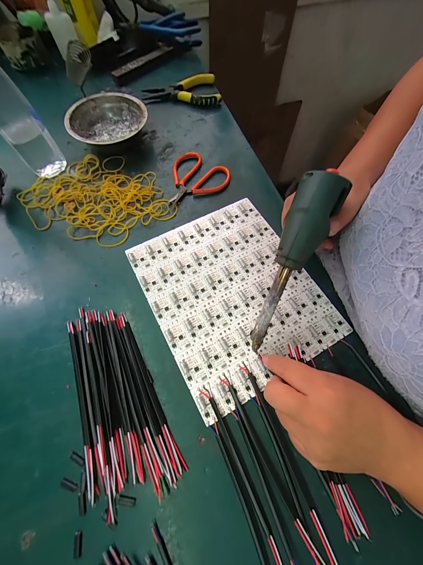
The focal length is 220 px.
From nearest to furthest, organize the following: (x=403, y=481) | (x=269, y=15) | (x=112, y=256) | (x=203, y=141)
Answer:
1. (x=403, y=481)
2. (x=112, y=256)
3. (x=203, y=141)
4. (x=269, y=15)

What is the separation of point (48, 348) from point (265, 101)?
0.861m

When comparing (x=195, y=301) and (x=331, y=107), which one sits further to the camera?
(x=331, y=107)

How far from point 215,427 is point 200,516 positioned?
70 millimetres

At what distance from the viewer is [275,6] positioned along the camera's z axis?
50.9 cm

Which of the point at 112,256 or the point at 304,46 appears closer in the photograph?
the point at 112,256

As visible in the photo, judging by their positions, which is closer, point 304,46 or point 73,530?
point 73,530

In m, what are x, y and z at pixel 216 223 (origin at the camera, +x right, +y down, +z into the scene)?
(0.008, -0.088, 0.325)

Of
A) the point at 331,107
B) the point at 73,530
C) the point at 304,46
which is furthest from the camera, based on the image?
the point at 331,107

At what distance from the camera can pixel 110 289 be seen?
0.935 ft

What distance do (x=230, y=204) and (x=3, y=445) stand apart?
38.6 centimetres

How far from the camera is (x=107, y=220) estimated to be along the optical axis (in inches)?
12.64

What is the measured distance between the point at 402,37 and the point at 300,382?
1.059 m

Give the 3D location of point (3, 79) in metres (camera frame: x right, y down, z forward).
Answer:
(-0.251, -0.246, 0.263)

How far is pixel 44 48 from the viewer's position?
1.474 feet

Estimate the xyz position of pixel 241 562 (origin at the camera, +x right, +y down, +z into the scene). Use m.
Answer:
(0.026, 0.241, 0.188)

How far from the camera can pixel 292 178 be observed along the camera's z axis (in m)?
1.037

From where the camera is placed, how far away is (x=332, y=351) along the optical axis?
258 millimetres

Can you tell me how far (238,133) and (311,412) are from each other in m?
0.428

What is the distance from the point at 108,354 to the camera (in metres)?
0.247

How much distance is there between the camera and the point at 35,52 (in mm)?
420

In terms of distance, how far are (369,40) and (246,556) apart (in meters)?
1.144

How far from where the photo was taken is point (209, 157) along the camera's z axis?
37.6 centimetres
